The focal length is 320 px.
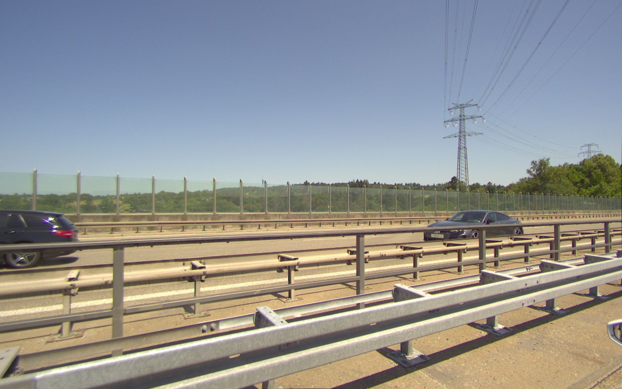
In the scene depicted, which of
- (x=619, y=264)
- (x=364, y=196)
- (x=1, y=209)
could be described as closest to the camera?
(x=619, y=264)

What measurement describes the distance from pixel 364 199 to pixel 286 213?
838cm

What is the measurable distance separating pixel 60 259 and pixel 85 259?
68 cm

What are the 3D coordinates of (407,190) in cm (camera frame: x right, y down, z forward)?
(995, -64, 3368)

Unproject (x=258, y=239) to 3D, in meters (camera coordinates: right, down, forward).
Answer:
(-2.50, 1.85, 14.37)

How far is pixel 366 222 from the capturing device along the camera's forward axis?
28.7m

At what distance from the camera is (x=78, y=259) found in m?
9.05

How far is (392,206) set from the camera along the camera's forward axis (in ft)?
107

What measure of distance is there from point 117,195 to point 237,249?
13059mm

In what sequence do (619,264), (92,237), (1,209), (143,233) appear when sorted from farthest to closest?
(1,209) → (143,233) → (92,237) → (619,264)

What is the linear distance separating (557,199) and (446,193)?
2776 centimetres

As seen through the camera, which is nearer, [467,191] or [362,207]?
[362,207]

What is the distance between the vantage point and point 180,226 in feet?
33.1

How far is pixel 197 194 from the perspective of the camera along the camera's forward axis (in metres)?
52.7

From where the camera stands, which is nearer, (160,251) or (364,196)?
(160,251)

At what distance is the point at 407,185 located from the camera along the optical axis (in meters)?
33.6

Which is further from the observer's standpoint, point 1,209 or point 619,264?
point 1,209

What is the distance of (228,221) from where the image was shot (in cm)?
2230

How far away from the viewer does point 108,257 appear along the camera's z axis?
938 centimetres

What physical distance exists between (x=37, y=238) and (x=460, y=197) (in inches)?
1514

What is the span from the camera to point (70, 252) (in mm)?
8571

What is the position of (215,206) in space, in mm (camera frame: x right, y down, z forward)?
(-7169, 707, 23338)

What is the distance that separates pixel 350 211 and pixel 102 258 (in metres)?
22.2
